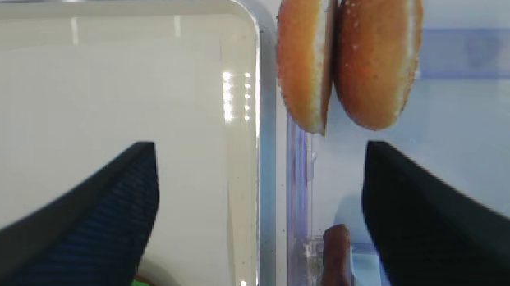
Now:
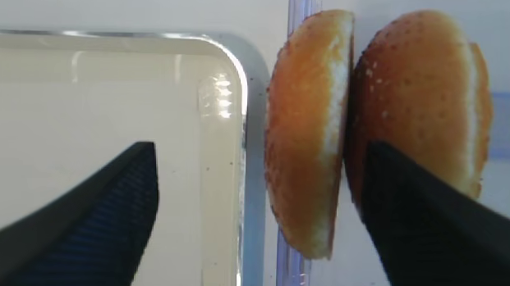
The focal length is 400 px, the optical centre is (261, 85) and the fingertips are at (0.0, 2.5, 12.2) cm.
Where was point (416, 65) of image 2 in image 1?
out of view
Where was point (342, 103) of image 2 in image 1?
[326, 12]
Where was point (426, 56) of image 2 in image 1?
out of view
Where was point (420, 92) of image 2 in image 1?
[378, 4]
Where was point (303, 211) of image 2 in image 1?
[303, 85]
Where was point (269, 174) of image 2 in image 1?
[280, 70]
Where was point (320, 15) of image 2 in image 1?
out of view
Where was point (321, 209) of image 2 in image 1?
[315, 80]
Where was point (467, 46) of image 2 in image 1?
out of view
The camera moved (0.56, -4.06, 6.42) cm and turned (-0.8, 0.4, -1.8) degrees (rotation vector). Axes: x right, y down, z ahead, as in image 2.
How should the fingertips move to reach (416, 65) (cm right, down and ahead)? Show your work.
In image 1: out of view, so can't triangulate
Depth ≈ 12.9 cm
Right of the camera = (x − centre x) × depth ÷ focal length = (416 − 261) × 12.9 ÷ 400 = 5.0 cm
Down from the camera = (y − centre y) × depth ÷ focal length = (65 − 85) × 12.9 ÷ 400 = -0.6 cm
From the fingertips = (right, down, depth) − fingertips = (5.0, -0.6, 12.9) − (0.0, 2.5, 12.2) = (5.0, -3.1, 0.7) cm
Between the fingers? no
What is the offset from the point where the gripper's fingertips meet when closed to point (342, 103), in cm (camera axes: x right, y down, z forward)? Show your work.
In image 1: (326, 12)
Lens distortion: small
With the camera's turn undone = (326, 12) rotated by (0.8, -0.4, 1.8) degrees = (326, 8)
Parallax in y = 8 − 103 = -95 px
Pixels from centre = 8 − 85 = -77 px
Depth = (focal length × move down − pixels from centre × move ahead) ÷ parallax = (400 × (-4.06) − (-77) × 6.42) ÷ (-95) = (-1624 − (-494.34)) ÷ (-95) = -1129.66 ÷ (-95) = 11.9 cm
Right of the camera = (x − centre x) × depth ÷ focal length = (342 − 261) × 11.9 ÷ 400 = 2.4 cm
Down from the camera = (y − centre y) × depth ÷ focal length = (103 − 85) × 11.9 ÷ 400 = 0.5 cm
From the fingertips = (right, down, depth) − fingertips = (2.4, 0.5, 11.9) − (0.0, 2.5, 12.2) = (2.4, -2.0, -0.3) cm
Between the fingers? no
